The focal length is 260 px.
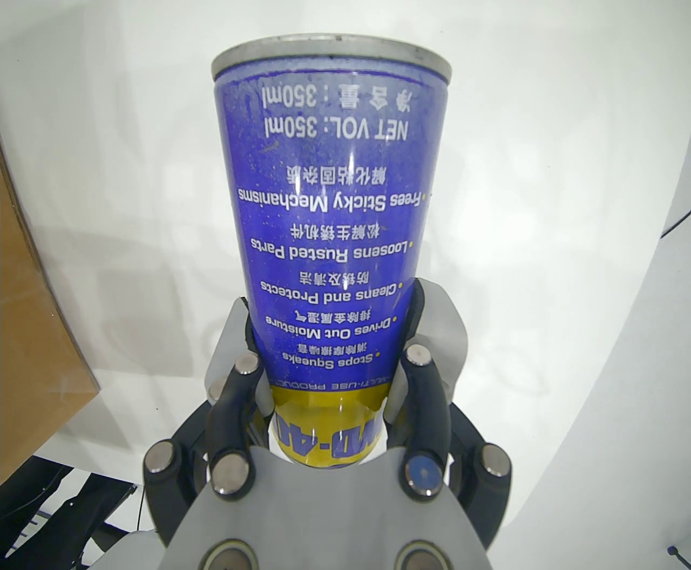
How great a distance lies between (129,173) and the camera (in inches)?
5.60

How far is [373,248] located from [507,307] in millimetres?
124

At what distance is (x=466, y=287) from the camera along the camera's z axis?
0.15 metres

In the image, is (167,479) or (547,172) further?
(547,172)

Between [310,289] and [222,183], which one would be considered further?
[222,183]

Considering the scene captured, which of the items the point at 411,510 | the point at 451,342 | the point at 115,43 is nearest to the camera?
the point at 411,510

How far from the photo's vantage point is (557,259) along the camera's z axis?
136 mm

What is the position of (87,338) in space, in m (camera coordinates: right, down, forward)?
(-0.206, 0.037, 0.203)

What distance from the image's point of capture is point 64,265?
6.86 inches

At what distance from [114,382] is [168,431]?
0.07 m

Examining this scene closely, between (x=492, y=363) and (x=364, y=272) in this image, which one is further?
(x=492, y=363)

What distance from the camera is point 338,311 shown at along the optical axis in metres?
0.07

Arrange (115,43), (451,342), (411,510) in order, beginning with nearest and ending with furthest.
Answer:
(411,510)
(451,342)
(115,43)

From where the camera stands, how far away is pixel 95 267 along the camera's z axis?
6.78 inches

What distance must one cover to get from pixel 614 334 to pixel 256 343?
20.3 centimetres

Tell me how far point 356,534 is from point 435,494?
0.02 meters

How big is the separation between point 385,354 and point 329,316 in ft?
0.09

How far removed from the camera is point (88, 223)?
6.25 inches

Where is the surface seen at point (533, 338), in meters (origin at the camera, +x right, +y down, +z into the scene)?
(0.118, 0.028, 0.158)

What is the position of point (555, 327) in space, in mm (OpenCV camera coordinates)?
(128, 21, 153)

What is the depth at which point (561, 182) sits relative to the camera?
120 mm

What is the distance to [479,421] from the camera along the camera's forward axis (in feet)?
0.63

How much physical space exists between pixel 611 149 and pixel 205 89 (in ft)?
0.65
